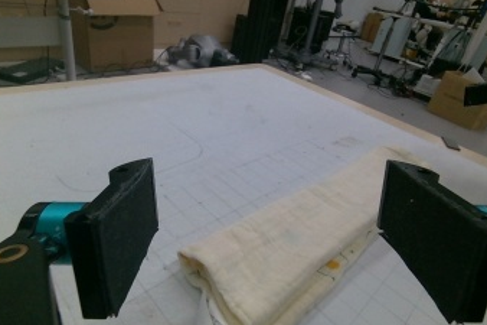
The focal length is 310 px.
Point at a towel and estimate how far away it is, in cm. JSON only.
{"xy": [264, 267], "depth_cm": 20.4}
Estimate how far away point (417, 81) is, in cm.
318.4
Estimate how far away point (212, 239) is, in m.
0.21
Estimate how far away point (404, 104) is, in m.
2.94
